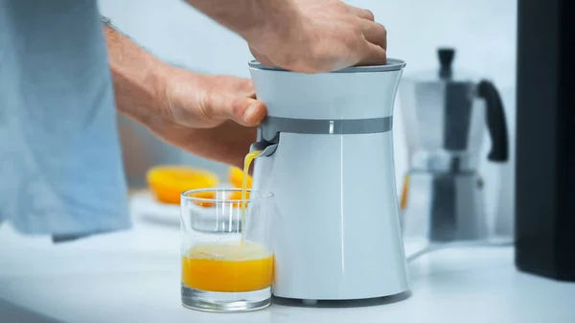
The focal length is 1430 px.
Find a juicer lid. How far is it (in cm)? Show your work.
Location: (372, 68)
Edge pixels: (249, 66), (404, 64)
Size in the image = √((404 - 249)² + (66 - 64)²) = 155 px
True size ≈ 13.3 cm
Distance = focal length · true size / size in the image = 1430 · 13.3 / 155 = 122.7 cm
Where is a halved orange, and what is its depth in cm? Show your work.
Location: (177, 181)
Edge pixels: (148, 184), (218, 178)
Size in the image = √((218 - 148)² + (184 - 178)²) = 70 px
True size ≈ 9.1 cm
Distance = focal length · true size / size in the image = 1430 · 9.1 / 70 = 185.9 cm
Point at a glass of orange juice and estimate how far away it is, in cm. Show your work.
Location: (226, 249)
Edge pixels: (226, 189), (226, 311)
Size in the image = 311 - 189 = 122 px
True size ≈ 10.4 cm
Distance = focal length · true size / size in the image = 1430 · 10.4 / 122 = 121.9 cm
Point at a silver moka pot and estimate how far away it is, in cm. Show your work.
Location: (448, 150)
Edge pixels: (443, 241), (454, 51)
Size in the image = √((454 - 443)² + (241 - 51)²) = 190 px
True size ≈ 22.1 cm
Distance = focal length · true size / size in the image = 1430 · 22.1 / 190 = 166.3 cm
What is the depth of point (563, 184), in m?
1.338
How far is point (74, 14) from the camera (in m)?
1.119
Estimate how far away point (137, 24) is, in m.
2.117
